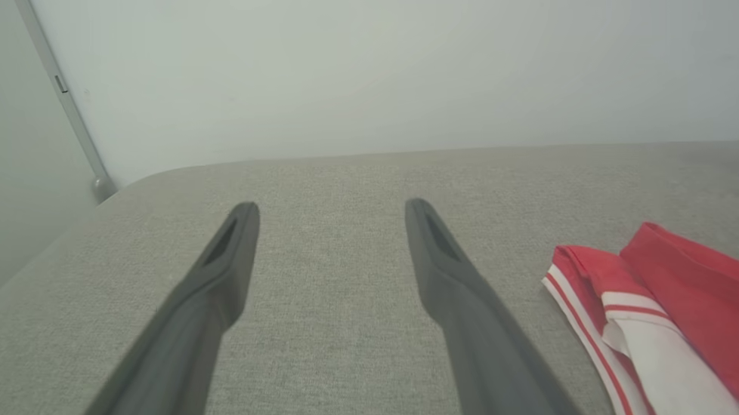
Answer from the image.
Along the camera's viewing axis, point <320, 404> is 216 millimeters out.
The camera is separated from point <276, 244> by 334 millimeters.
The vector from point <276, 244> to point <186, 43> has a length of 519 millimeters.
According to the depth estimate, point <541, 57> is 616 millimeters from the camera.
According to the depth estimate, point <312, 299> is 277 millimeters from the camera.
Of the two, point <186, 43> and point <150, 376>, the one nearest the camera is point <150, 376>.
